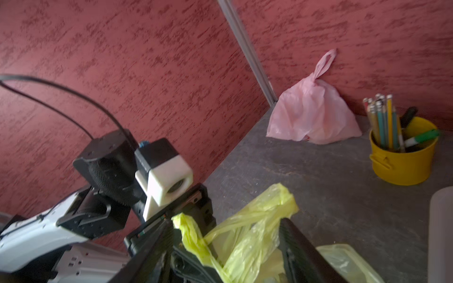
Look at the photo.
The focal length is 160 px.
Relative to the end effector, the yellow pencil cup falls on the right.
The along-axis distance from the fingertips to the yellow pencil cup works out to 0.21 m.
